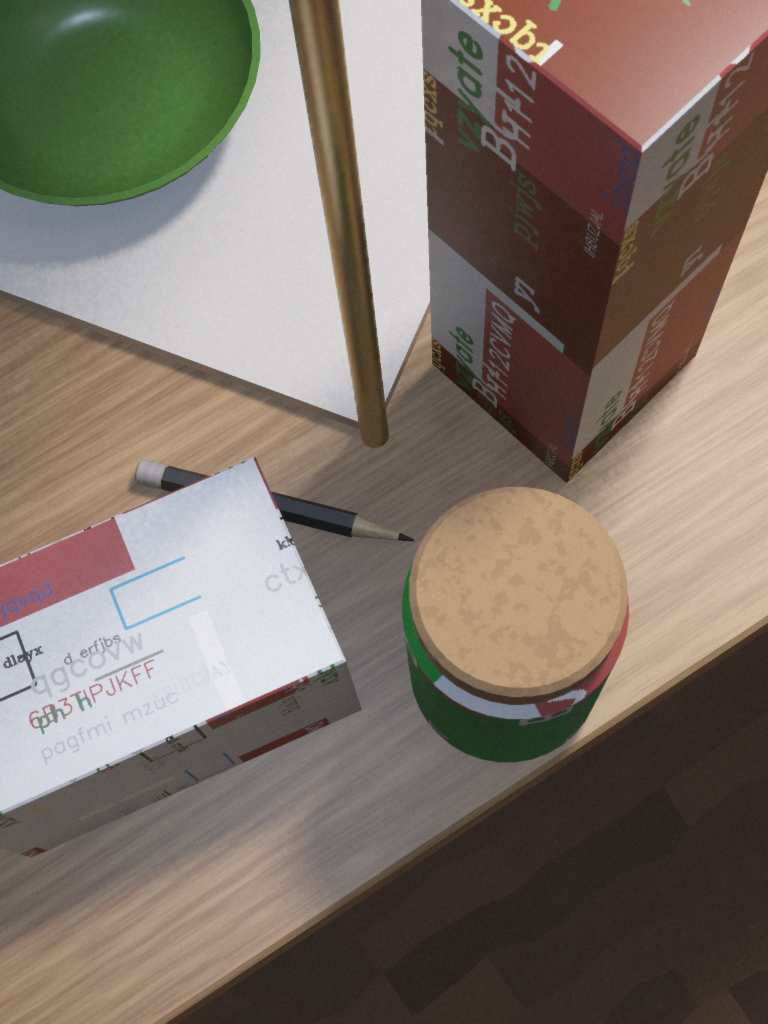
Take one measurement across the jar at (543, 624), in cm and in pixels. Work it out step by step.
Real size ≈ 6.2 cm
Opposite edges: (403, 624), (627, 624)
Size in the image = 627 - 403 = 224 px
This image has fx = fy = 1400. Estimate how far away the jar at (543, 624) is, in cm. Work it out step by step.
Depth = focal length × real size / size in the image = 1400 × 6.2 / 224 = 38.8 cm
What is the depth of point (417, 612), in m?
0.371
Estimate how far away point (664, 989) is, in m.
1.076
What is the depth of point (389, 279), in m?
0.511
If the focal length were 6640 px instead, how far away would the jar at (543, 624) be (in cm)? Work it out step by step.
Depth = focal length × real size / size in the image = 6640 × 6.2 / 224 = 183.8 cm
